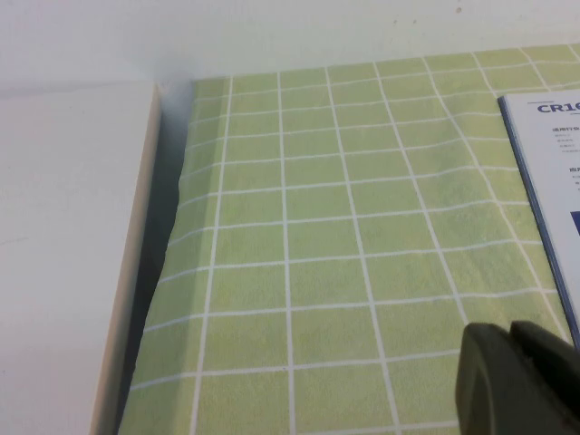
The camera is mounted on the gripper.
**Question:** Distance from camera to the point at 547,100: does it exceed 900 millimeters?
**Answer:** no

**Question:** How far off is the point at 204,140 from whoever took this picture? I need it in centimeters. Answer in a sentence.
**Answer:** Along the camera's viewing axis, the point at 204,140 is 49.7 centimeters out.

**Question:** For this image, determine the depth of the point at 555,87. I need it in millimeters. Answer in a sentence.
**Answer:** From where the picture was taken, the point at 555,87 is about 510 millimeters away.

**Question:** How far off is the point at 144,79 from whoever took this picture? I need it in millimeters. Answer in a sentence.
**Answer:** In this image, the depth of the point at 144,79 is roughly 597 millimeters.

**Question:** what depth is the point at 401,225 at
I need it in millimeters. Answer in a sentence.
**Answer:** The point at 401,225 sits 380 millimeters from the camera.

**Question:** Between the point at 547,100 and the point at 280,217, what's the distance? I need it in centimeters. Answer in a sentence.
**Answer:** The distance separating the point at 547,100 and the point at 280,217 is roughly 27.7 centimeters.

